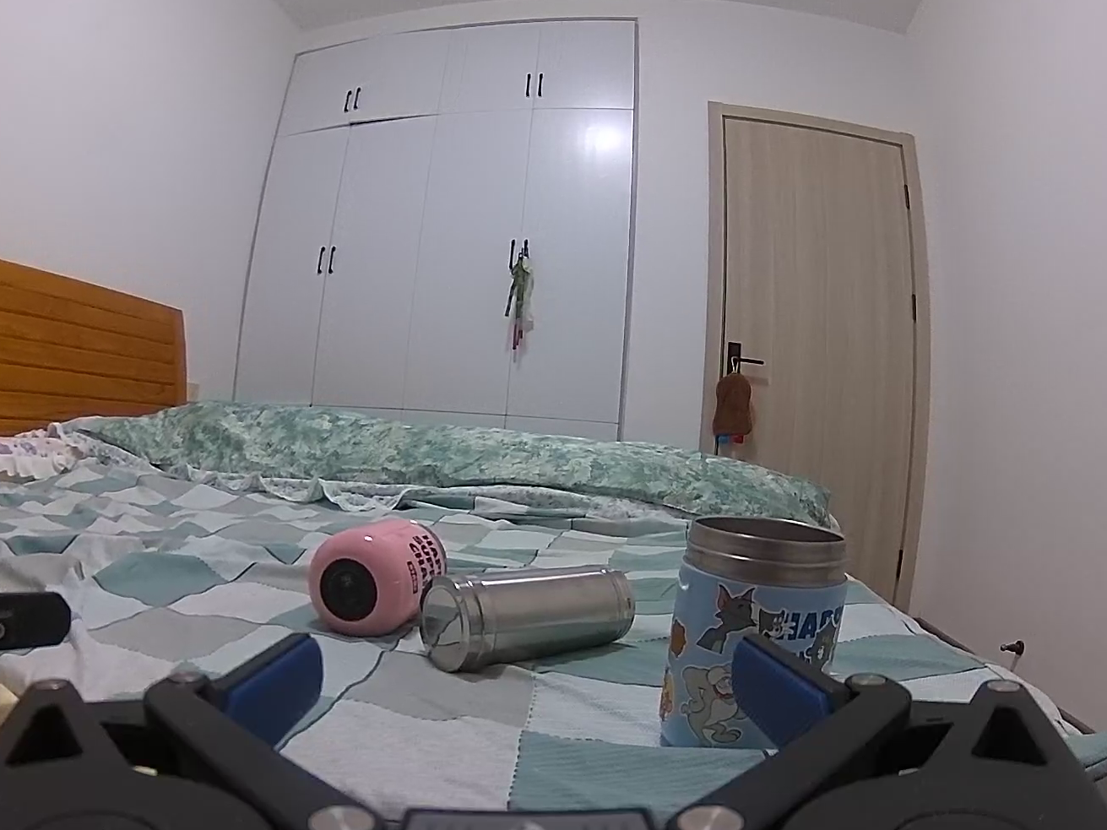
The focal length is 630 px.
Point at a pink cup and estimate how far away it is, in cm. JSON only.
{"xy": [370, 576], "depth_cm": 42.3}
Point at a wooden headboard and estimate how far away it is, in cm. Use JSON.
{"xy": [46, 339], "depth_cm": 146.9}
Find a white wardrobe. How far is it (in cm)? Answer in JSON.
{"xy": [426, 153], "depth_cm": 242.4}
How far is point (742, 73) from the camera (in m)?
2.16
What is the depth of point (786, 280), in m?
2.19
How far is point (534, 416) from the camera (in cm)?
238.7
